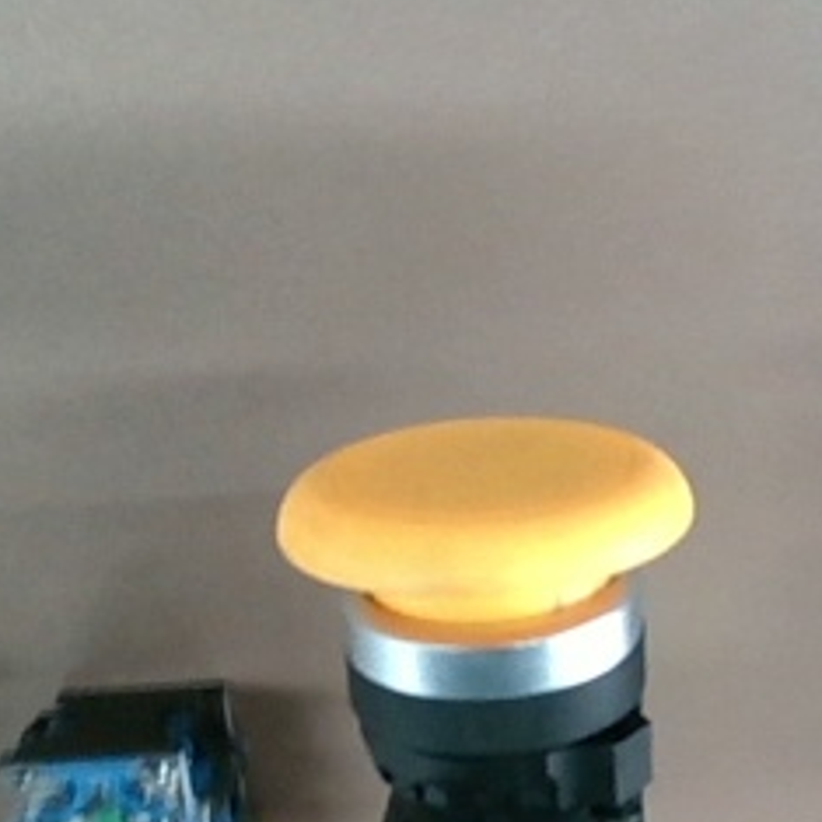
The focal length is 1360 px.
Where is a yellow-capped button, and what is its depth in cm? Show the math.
Location: (501, 515)
Opposite edges: (278, 519), (690, 519)
Apparent size = 690 - 278 = 412 px
Physical size ~ 3.7 cm
Distance from the camera = focal length * physical size / apparent size = 1360 * 3.7 / 412 = 12.2 cm
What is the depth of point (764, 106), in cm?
21.6
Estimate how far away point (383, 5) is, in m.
0.210
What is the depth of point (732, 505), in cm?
24.3
